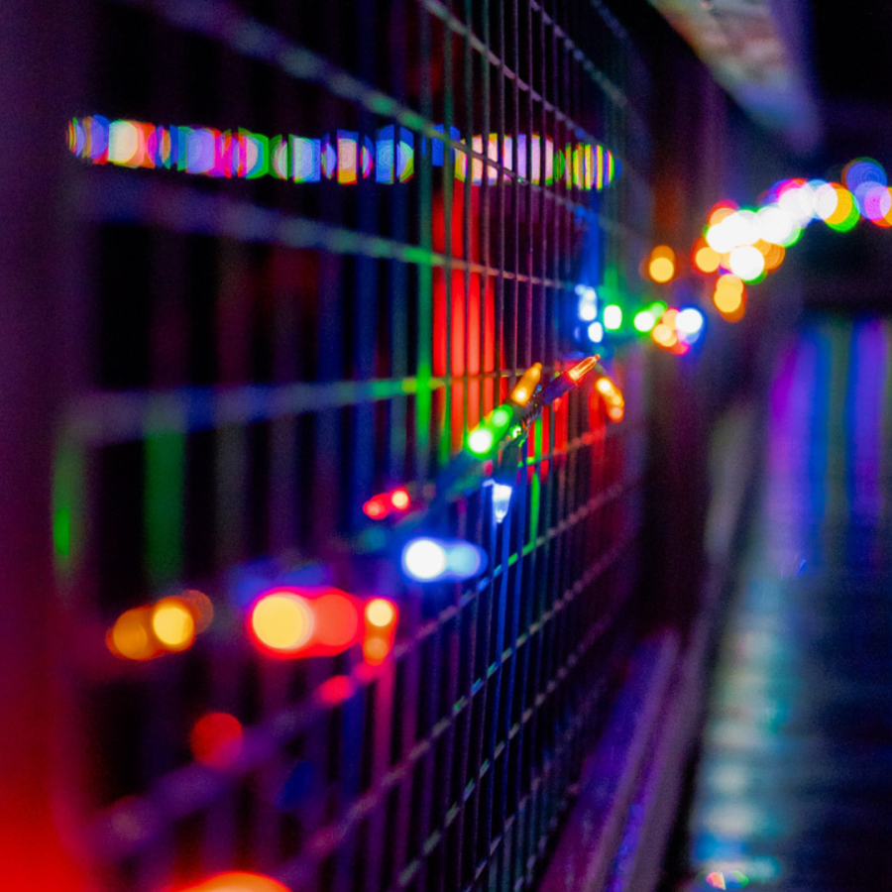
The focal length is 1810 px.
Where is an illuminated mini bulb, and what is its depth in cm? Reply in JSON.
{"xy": [304, 621], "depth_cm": 45.5}
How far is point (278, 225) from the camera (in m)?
0.452
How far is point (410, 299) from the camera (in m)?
0.566
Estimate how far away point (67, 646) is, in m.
0.358
